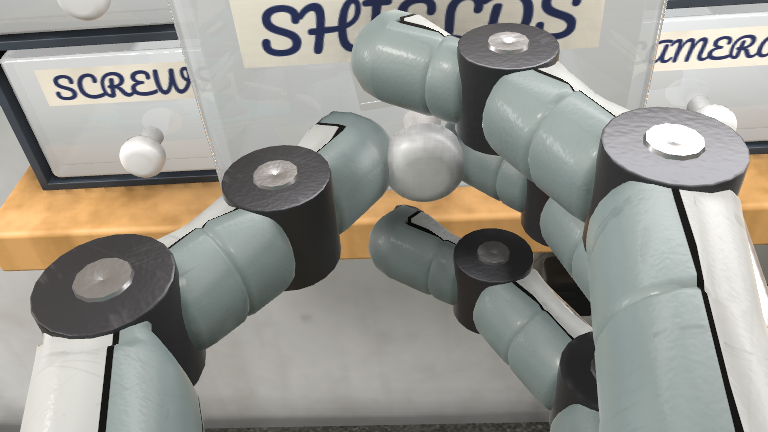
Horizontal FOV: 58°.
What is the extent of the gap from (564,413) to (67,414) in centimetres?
6.3

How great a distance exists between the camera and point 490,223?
220 mm

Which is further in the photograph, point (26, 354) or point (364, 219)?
point (26, 354)

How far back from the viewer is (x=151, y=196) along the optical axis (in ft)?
0.782

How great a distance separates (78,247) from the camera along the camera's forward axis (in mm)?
91

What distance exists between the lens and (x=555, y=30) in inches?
4.46

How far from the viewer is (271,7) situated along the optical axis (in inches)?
4.38

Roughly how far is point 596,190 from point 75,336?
0.061 metres

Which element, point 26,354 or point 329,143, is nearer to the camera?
point 329,143

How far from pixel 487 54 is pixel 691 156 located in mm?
31

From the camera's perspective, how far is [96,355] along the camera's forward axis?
0.076m

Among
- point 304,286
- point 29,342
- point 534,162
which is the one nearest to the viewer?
point 534,162

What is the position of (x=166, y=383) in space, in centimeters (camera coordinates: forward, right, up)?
(7.7, -2.4, -1.9)

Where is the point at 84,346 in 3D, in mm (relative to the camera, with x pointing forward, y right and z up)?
(79, -34, -15)

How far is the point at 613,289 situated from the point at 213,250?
0.173 feet

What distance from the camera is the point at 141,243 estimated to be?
9.1 cm

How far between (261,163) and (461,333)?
42.7cm

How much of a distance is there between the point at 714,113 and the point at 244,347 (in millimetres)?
407

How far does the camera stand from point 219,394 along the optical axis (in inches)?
22.52

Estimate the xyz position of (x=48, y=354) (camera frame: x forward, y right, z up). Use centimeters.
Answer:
(7.9, -3.9, -1.6)

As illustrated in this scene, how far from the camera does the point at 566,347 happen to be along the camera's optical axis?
101mm

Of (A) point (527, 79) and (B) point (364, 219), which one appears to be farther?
(B) point (364, 219)

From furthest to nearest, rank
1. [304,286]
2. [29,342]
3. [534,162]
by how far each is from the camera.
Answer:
[29,342]
[304,286]
[534,162]
